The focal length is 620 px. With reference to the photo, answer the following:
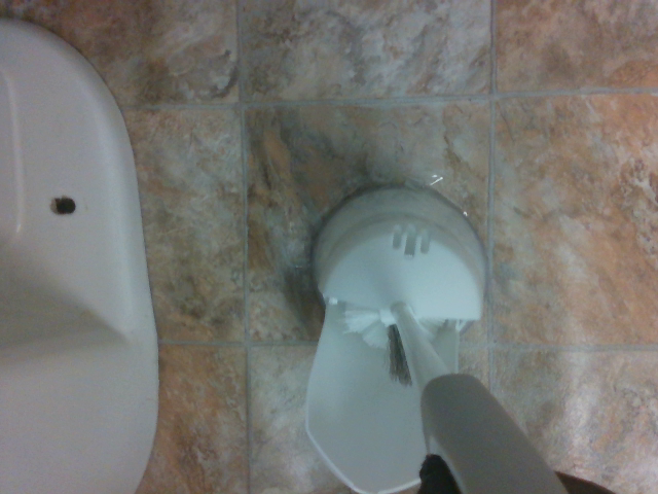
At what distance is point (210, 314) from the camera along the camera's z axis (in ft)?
1.734

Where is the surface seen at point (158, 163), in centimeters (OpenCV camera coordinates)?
(-14.3, -6.5, 52.3)

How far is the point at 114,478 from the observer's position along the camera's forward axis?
1.648 ft

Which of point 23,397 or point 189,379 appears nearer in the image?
point 23,397

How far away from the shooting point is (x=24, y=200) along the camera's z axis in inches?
20.42

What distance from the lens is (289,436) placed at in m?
0.531

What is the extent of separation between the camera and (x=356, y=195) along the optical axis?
50.5 centimetres

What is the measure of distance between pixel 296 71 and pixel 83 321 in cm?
26.6

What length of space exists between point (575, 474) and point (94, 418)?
378 millimetres

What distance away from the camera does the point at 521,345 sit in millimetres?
503

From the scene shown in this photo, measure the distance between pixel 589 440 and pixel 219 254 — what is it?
336 millimetres

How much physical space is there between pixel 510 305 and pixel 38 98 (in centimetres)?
41.5

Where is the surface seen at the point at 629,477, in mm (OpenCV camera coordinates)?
(239, 189, 502)

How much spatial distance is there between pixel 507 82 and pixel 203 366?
1.116 feet

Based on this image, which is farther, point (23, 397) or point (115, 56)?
point (115, 56)

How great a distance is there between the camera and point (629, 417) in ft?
1.634

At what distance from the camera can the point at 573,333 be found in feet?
1.628

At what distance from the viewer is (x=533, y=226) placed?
1.619 feet

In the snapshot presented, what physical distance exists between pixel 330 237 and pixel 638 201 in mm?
240

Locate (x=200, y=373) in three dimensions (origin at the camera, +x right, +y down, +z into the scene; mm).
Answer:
(-110, 113, 535)
